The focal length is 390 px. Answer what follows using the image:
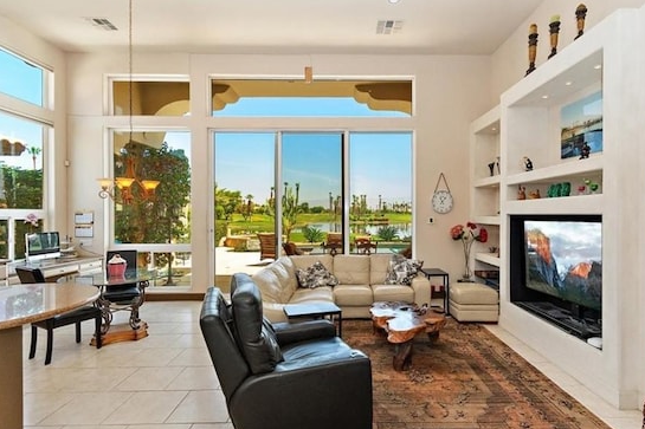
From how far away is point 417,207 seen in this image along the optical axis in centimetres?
648

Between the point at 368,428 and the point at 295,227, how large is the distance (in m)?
4.49

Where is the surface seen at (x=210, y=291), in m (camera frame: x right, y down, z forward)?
(-0.76, 0.52, 2.65)

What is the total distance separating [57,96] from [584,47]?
733 cm

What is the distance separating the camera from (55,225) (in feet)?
21.2

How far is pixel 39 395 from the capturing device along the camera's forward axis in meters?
3.27

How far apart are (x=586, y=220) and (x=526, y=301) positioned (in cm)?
158

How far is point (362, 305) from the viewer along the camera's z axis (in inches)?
205

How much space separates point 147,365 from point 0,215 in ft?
11.5

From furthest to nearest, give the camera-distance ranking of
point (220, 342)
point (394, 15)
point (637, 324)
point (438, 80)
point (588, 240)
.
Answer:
point (438, 80) → point (394, 15) → point (588, 240) → point (637, 324) → point (220, 342)

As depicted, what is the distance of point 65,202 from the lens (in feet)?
21.8

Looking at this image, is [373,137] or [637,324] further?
[373,137]

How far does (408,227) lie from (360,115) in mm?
2106

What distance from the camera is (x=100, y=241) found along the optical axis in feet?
21.9

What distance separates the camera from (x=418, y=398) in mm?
3017

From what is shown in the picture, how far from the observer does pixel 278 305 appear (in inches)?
173

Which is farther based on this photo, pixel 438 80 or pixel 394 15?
pixel 438 80

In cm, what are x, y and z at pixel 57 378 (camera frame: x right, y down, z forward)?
(-238, 148, 359)

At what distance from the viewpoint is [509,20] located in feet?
17.2

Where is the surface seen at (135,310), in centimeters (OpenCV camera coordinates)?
(-227, 116, 481)

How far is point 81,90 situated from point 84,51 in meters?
0.64

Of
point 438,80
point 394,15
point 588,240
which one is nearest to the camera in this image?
point 588,240

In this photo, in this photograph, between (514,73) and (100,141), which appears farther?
(100,141)
